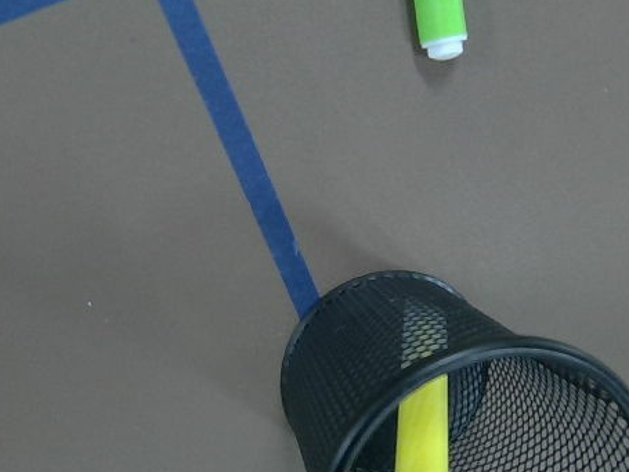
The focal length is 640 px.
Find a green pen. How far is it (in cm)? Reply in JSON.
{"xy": [437, 0], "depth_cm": 20.6}
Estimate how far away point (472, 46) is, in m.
0.226
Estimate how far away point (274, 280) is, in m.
0.230
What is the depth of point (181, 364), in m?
0.230
